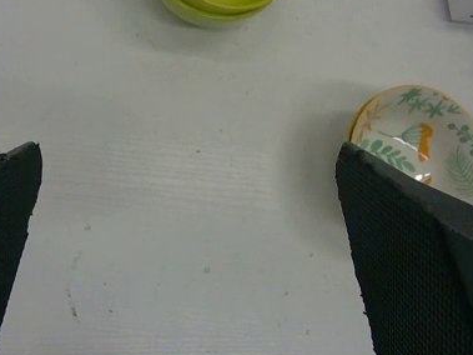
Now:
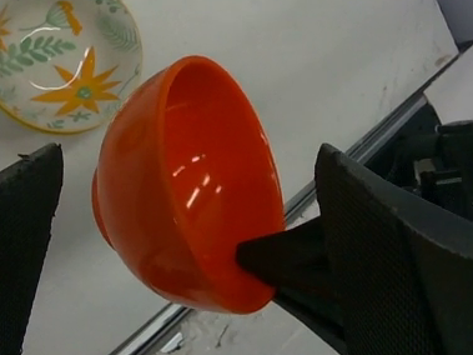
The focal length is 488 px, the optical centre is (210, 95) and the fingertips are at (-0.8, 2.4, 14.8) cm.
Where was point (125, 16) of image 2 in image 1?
out of view
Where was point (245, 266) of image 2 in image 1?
out of view
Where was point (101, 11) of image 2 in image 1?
[460, 150]
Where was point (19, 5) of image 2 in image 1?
[394, 110]
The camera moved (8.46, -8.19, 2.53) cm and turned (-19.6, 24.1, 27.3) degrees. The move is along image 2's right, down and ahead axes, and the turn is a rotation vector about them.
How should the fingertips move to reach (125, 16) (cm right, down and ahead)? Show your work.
Same point in image 1: out of view, so can't triangulate
Depth by eye ≈ 38.2 cm
Right of the camera = (x − centre x) × depth ÷ focal length = (125 − 210) × 38.2 ÷ 488 = -6.7 cm
Down from the camera = (y − centre y) × depth ÷ focal length = (16 − 95) × 38.2 ÷ 488 = -6.2 cm
From the fingertips = (right, down, depth) − fingertips = (-6.7, -6.2, 38.2) − (-0.8, 2.4, 14.8) = (-5.9, -8.6, 23.4) cm
Would closing now pinch that exact spot? no
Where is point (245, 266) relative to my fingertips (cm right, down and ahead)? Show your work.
Same point in image 1: out of view, so can't triangulate
Depth by eye ≈ 22.3 cm
Right of the camera = (x − centre x) × depth ÷ focal length = (245 − 210) × 22.3 ÷ 488 = 1.6 cm
Down from the camera = (y − centre y) × depth ÷ focal length = (266 − 95) × 22.3 ÷ 488 = 7.8 cm
From the fingertips = (right, down, depth) − fingertips = (1.6, 7.8, 22.3) − (-0.8, 2.4, 14.8) = (2.4, 5.4, 7.5) cm
Would closing now pinch that exact spot? no
